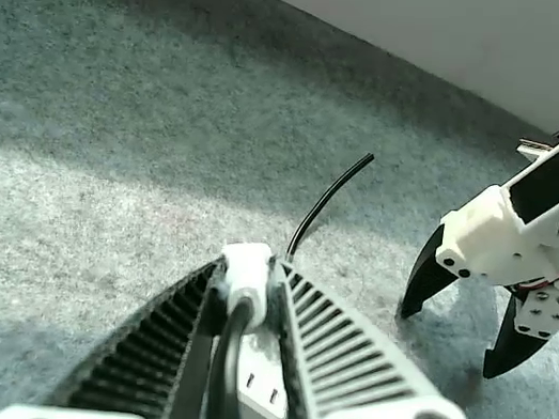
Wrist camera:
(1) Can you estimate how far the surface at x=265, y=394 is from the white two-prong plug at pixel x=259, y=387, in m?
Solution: 0.004 m
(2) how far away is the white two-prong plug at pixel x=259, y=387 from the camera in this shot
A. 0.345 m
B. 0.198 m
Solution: B
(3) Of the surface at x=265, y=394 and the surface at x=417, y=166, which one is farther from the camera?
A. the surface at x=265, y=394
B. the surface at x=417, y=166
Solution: B
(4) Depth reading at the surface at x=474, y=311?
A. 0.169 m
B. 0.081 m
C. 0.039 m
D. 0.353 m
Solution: D
